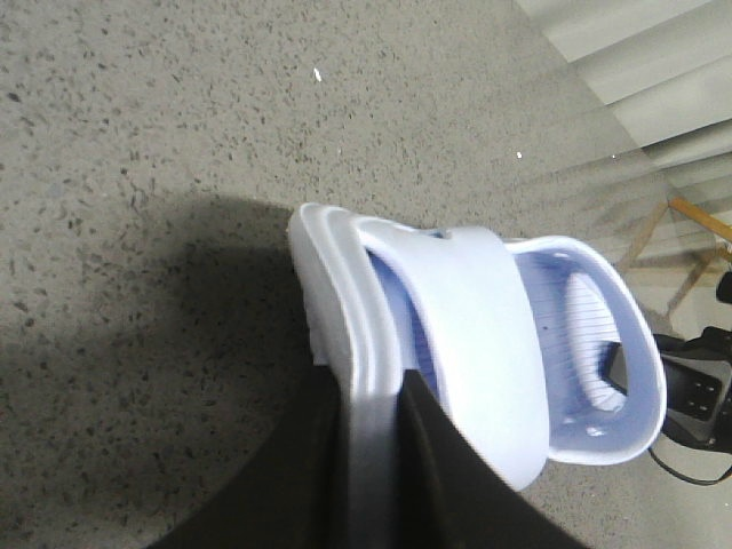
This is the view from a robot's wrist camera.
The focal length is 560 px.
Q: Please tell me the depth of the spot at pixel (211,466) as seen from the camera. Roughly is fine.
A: 0.16 m
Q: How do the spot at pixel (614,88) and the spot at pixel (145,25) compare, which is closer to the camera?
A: the spot at pixel (145,25)
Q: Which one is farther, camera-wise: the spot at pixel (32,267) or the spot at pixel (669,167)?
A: the spot at pixel (669,167)
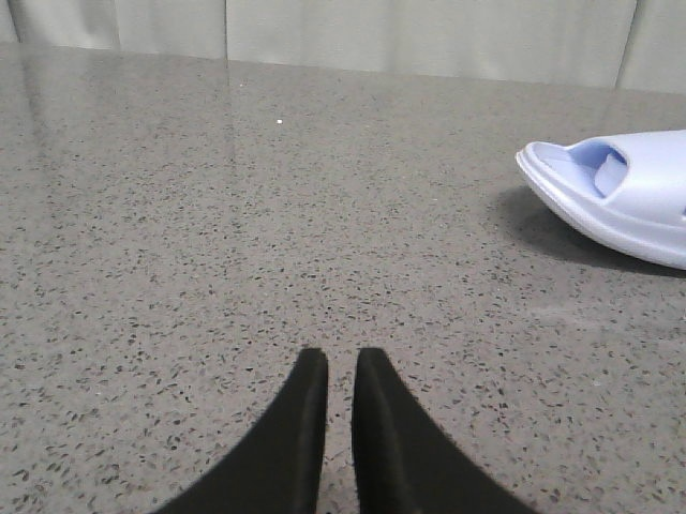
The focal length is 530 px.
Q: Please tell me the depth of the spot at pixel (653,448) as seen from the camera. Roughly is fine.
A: 0.18 m
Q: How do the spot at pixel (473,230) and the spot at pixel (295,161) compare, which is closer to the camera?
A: the spot at pixel (473,230)
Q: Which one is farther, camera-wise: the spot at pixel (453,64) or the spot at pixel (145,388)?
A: the spot at pixel (453,64)
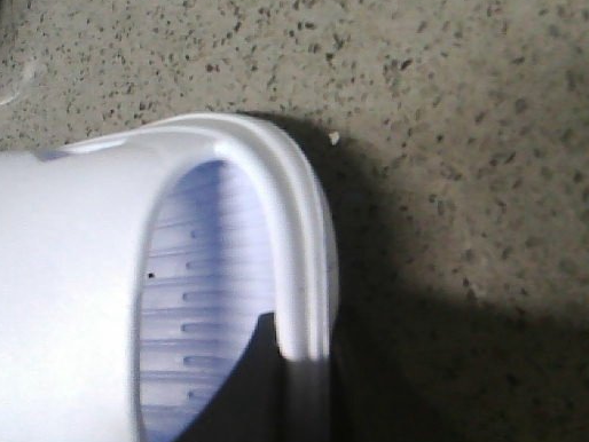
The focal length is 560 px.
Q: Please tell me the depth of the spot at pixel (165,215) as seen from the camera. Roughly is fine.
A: 0.15 m
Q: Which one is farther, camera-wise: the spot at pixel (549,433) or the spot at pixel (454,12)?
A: the spot at pixel (454,12)
